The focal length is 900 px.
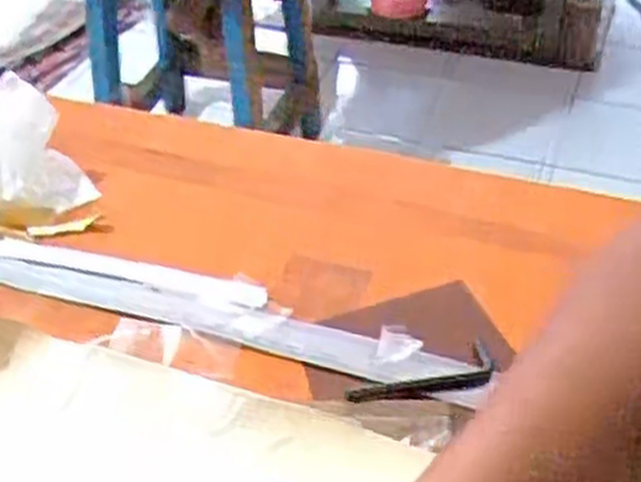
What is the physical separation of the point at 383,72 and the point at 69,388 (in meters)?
2.183

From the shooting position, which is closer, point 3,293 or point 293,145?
point 3,293

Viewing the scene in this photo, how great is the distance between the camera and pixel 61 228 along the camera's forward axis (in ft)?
1.727

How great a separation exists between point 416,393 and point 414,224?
0.127 metres

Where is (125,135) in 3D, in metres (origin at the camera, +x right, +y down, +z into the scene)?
(-0.128, -0.069, 0.594)

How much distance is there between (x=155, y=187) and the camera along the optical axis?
0.550 meters

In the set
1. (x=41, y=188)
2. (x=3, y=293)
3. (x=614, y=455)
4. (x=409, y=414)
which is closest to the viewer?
(x=614, y=455)

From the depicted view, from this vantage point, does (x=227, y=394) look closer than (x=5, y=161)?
Yes

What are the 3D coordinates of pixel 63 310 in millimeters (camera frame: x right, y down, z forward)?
(-136, 37, 474)

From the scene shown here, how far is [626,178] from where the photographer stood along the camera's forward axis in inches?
89.25

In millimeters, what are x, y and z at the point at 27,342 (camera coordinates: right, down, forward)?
(-137, 48, 418)

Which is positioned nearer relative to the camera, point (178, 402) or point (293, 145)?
point (178, 402)

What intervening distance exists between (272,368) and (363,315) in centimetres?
5.6

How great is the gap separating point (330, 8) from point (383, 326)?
1981 millimetres

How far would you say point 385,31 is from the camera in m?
2.322

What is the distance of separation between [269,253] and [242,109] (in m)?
1.774

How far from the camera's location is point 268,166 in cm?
55.8

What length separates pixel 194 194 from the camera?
546 millimetres

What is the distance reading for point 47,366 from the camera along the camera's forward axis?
40.9 cm

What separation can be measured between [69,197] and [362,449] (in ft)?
0.866

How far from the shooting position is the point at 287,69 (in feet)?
6.728

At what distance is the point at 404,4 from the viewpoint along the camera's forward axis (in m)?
2.260

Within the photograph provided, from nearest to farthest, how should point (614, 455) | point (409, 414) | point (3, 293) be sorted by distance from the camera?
point (614, 455) < point (409, 414) < point (3, 293)
